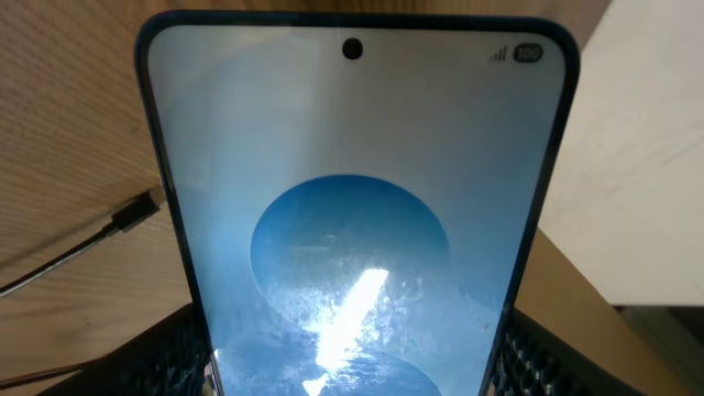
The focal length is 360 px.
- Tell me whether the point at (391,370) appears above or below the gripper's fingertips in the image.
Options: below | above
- below
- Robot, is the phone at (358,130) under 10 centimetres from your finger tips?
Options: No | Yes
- Yes
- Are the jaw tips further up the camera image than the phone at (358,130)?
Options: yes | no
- no
